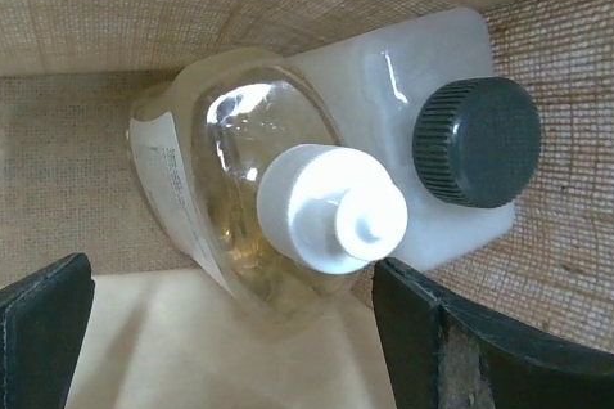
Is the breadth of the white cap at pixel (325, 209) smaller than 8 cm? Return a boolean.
true

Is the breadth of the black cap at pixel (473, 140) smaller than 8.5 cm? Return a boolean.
true

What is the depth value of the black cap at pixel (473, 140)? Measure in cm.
~13.3 cm

